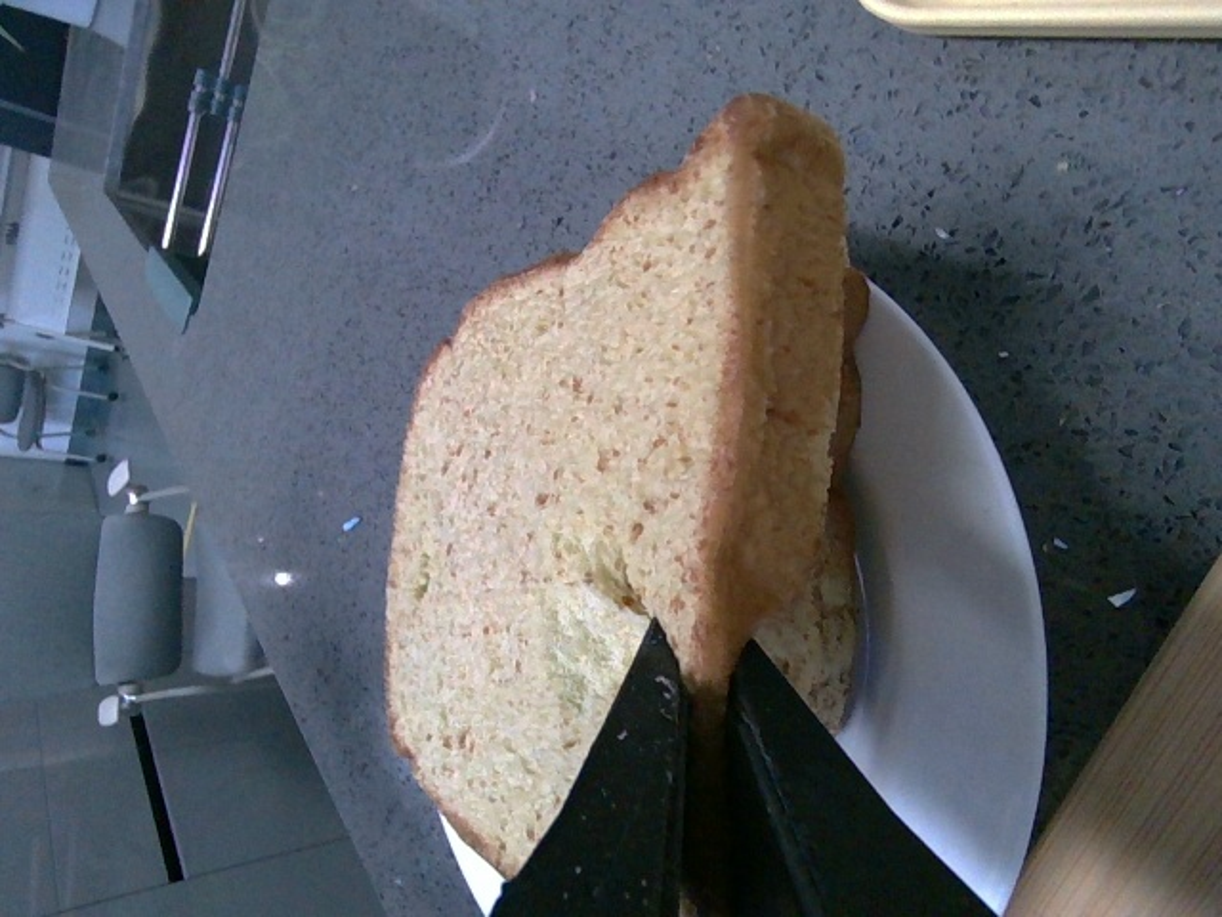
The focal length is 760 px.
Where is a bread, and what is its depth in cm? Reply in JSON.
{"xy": [617, 453], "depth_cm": 10.8}
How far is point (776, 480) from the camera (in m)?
0.087
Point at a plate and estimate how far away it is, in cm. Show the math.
Location: (944, 730)
Edges: (864, 595), (1039, 603)
Apparent span = sqrt((1039 - 864)^2 + (603 - 595)^2) = 175 px
Physical span ≈ 3.2 cm
Depth = focal length * physical span / apparent span = 760 * 3.2 / 175 = 13.9 cm
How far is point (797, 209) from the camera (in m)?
0.093
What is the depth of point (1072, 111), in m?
0.152
